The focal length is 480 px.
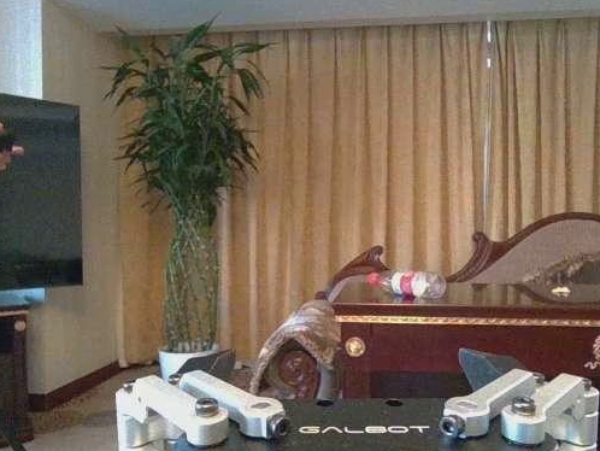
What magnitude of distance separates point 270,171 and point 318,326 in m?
1.593

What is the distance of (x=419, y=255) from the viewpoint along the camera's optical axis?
3.104 metres

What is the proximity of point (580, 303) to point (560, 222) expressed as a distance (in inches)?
65.32

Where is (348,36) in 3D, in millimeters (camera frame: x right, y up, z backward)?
(331, 1257, -3208)

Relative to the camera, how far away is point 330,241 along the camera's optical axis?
10.449ft

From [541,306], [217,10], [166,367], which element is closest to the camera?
[541,306]

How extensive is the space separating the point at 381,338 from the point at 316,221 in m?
2.178

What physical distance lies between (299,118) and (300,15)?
0.632 meters

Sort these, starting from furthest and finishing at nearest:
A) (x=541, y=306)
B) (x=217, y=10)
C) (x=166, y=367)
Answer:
(x=217, y=10) > (x=166, y=367) > (x=541, y=306)

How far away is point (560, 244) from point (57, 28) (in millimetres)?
3035

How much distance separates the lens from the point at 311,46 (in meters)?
3.242

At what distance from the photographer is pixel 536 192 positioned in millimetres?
3013

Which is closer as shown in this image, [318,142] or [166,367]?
[166,367]

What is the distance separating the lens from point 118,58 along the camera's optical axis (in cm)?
343.1

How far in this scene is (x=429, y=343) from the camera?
3.352ft

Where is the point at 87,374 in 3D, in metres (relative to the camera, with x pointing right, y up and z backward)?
(-1.326, -0.933, -2.983)

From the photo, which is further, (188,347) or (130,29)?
(130,29)

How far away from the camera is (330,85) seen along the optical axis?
10.544ft

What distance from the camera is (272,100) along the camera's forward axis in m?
3.265

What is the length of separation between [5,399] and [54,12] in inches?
82.13

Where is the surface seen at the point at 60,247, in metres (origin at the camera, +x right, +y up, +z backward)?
(-1.215, -0.116, -2.471)

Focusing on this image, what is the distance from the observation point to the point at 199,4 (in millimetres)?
2838
